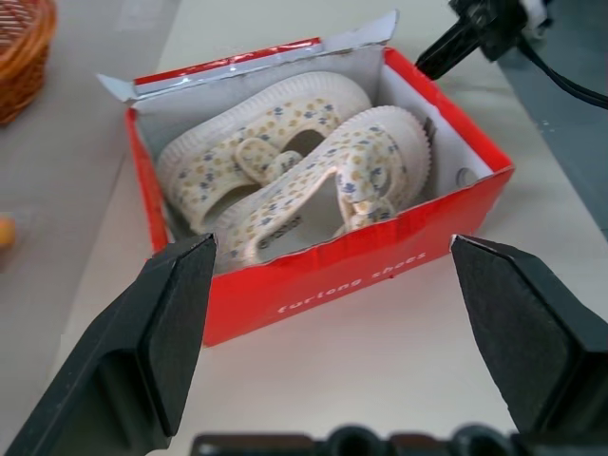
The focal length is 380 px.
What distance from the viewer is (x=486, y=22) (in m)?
0.277

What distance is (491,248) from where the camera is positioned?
87 mm

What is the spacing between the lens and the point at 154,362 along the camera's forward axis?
62 mm

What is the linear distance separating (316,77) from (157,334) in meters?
0.252

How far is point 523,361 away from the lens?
0.072 m

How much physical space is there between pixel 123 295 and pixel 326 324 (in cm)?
17.5

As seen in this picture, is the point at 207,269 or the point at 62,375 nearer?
the point at 62,375

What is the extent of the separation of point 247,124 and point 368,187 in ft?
0.356

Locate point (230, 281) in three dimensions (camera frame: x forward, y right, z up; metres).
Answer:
(0.171, -0.033, -0.024)

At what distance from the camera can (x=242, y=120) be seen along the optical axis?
0.876 ft

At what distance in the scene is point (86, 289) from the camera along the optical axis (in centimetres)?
25.4

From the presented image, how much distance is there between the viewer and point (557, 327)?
6.5 cm

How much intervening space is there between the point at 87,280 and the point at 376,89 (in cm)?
26.3

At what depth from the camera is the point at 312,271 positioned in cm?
19.5

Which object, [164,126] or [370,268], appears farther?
[164,126]

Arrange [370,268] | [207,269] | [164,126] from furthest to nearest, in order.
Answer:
[164,126]
[370,268]
[207,269]

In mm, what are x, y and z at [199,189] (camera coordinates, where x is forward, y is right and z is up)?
(246, -68, 26)

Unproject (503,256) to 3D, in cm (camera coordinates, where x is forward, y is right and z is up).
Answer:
(8.1, 4.4, -0.6)

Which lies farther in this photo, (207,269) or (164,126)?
(164,126)

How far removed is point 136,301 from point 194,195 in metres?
0.186

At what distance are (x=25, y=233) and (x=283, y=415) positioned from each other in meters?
0.238

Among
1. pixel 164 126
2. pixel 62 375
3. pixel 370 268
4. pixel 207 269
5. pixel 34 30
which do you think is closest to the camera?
pixel 62 375

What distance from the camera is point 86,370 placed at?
0.056 m
